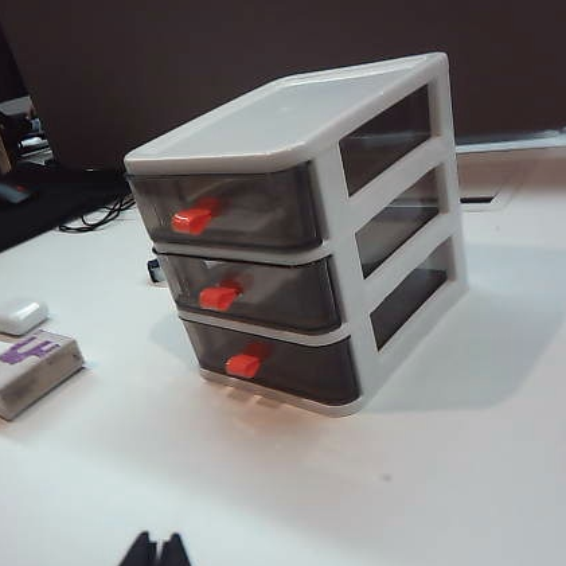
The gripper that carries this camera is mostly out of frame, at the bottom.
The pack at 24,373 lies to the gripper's left.
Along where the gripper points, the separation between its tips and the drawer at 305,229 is 210 millimeters.
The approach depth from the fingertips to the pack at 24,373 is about 289 millimeters.
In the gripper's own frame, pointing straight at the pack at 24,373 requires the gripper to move down.
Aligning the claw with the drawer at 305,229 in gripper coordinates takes 46 millimeters to the right and 33 millimeters down.
